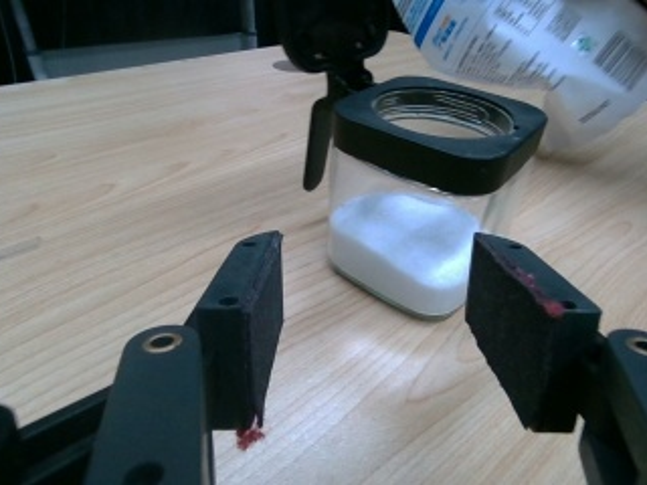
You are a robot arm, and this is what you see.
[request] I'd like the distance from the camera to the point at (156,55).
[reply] Roughly 61.6 inches
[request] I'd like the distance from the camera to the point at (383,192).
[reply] Roughly 6.8 inches
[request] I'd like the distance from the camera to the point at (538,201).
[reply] Roughly 11.2 inches
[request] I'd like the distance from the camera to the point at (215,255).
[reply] Roughly 8.9 inches
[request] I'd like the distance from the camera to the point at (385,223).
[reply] Roughly 7.1 inches
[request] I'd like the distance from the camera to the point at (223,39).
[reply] Roughly 65.8 inches
